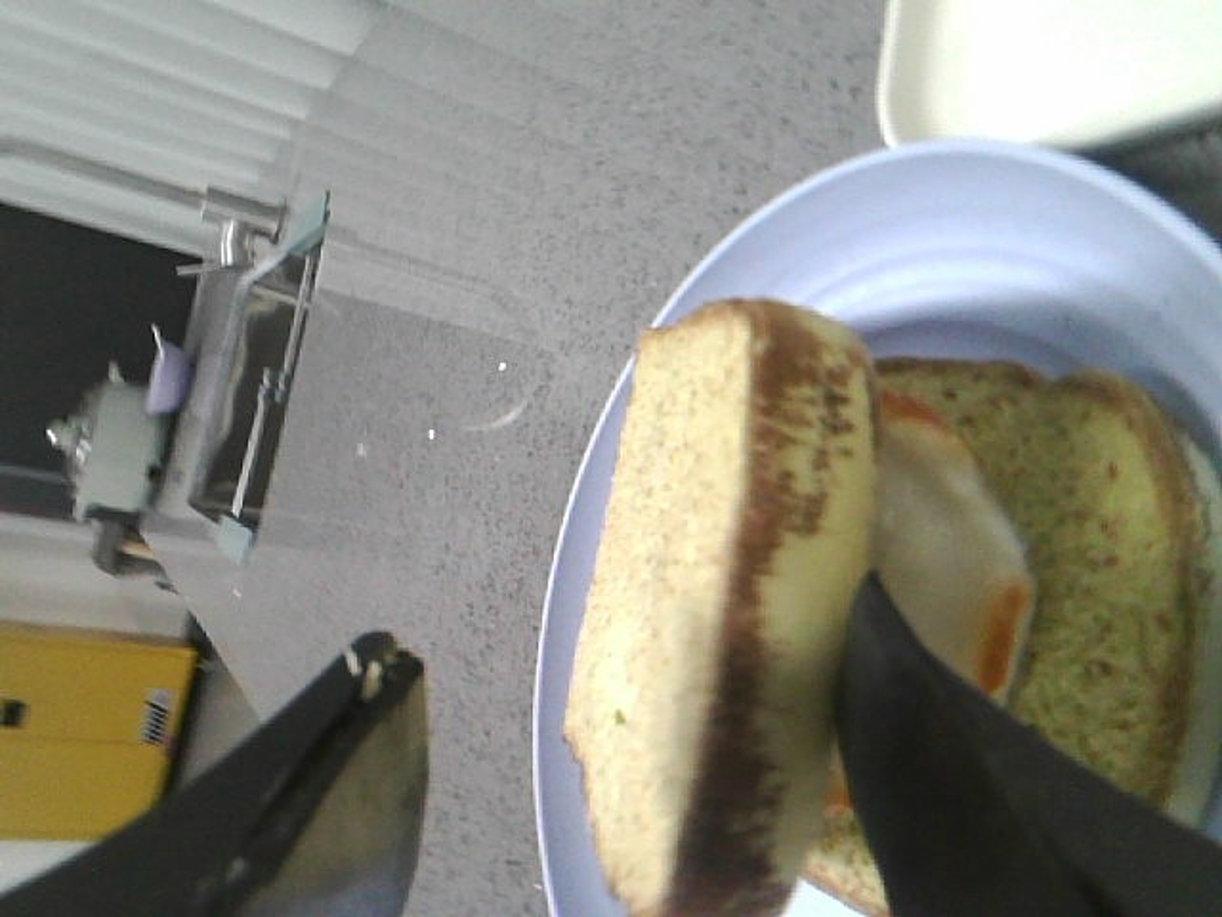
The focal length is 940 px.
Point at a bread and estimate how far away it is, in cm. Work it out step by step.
Location: (1089, 472)
Edge pixels: (1012, 365), (1175, 779)
Apparent size = sqrt((1175 - 1012)^2 + (779 - 365)^2) = 445 px
Real size ≈ 7.4 cm
Distance = focal length * real size / apparent size = 940 * 7.4 / 445 = 15.6 cm
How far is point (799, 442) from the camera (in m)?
0.123
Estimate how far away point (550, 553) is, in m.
0.372
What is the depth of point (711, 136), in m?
0.334
